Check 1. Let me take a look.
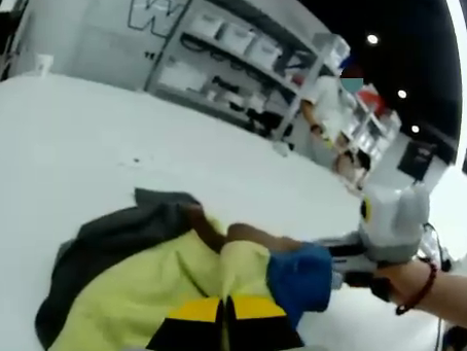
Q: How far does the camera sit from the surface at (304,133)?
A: 139 centimetres
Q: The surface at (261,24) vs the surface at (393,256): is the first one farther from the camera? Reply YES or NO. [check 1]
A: YES
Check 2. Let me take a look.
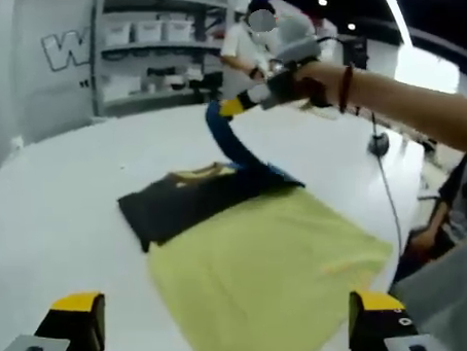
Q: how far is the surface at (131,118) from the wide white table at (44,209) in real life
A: 72 centimetres
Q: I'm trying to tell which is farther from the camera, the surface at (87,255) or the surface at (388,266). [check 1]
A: the surface at (388,266)
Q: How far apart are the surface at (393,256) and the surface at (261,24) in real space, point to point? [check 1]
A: 271 centimetres
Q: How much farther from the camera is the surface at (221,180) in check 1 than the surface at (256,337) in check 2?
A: 22 centimetres
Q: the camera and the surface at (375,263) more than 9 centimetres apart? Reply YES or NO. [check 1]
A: YES
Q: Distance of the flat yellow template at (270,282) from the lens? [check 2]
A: 27 centimetres
